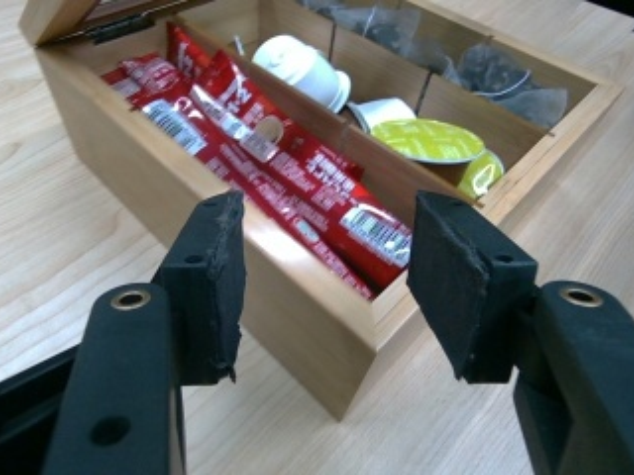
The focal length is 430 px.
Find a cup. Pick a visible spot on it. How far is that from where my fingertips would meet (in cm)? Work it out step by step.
Where the fingertips would meet: pixel (337, 245), depth ~ 11.2 cm
Cup: pixel (286, 56), depth ~ 23.4 cm
Ahead = object depth - fingertip depth = 23.4 - 11.2 = 12.2 cm
Right of the fingertips ~ -1.7 cm
Down from the fingertips ~ -10.1 cm
Straight-line distance = sqrt(ahead**2 + right**2 + down**2) = sqrt(12.2**2 + (-1.7)**2 + (-10.1)**2) = 15.9 cm
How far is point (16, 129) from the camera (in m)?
0.289
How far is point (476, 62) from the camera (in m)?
0.268
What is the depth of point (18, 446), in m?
0.060
